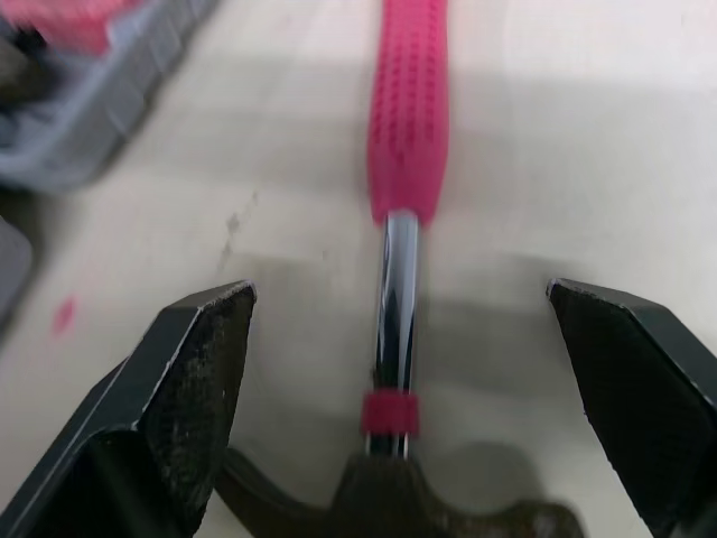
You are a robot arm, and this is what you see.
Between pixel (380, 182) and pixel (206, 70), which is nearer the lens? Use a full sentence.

Of pixel (206, 70) and pixel (380, 182), the lower depth value goes to pixel (380, 182).

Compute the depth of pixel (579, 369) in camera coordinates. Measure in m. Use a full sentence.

Pixel (579, 369) has a depth from the camera of 0.090 m.

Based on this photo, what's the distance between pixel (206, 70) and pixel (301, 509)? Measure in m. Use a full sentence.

Pixel (206, 70) and pixel (301, 509) sit about 0.137 m from each other.

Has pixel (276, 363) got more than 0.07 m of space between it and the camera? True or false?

true

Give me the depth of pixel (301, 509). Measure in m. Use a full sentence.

The estimated depth of pixel (301, 509) from the camera is 0.088 m.

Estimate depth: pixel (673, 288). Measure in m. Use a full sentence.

Measured from the camera, pixel (673, 288) is 0.101 m away.

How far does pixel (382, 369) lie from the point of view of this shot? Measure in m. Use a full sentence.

Pixel (382, 369) sits 0.097 m from the camera.

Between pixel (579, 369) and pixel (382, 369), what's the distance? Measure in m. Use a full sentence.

The distance separating pixel (579, 369) and pixel (382, 369) is roughly 0.041 m.

